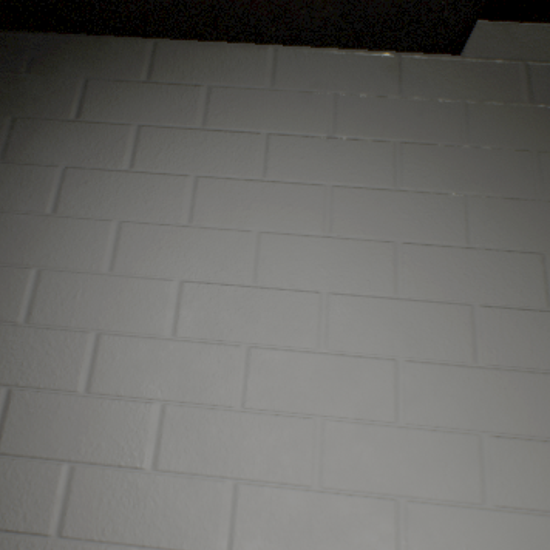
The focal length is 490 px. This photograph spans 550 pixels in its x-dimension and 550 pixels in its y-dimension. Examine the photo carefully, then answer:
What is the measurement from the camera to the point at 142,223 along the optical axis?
1405 mm

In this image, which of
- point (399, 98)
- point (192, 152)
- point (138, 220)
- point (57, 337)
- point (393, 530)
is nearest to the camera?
point (393, 530)

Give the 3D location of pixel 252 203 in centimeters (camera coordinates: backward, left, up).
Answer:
(-144, 7, 21)

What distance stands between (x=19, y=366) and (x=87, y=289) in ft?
0.87

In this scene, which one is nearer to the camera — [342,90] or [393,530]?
[393,530]

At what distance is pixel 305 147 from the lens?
1521 millimetres

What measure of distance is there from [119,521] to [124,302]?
54cm

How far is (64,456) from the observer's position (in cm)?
117

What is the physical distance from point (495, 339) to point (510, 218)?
36 centimetres

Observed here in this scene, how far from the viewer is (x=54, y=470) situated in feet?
3.78

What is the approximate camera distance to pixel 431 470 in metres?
1.20

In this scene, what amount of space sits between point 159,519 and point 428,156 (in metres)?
1.24

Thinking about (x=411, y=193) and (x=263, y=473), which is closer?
(x=263, y=473)

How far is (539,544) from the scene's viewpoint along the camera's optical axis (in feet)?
3.79

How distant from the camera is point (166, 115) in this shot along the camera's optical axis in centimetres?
154

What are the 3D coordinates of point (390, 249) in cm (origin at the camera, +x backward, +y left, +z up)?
(-141, -31, 7)

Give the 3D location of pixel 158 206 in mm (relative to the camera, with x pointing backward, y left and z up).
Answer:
(-1427, 345, 198)

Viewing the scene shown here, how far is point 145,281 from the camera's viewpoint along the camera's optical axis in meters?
1.34

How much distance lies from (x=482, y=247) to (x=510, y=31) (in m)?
0.80

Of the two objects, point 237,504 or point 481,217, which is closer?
point 237,504

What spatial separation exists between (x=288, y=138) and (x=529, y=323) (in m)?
0.85

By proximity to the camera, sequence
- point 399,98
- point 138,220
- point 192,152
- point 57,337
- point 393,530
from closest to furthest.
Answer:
1. point 393,530
2. point 57,337
3. point 138,220
4. point 192,152
5. point 399,98

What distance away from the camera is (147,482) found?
1155mm
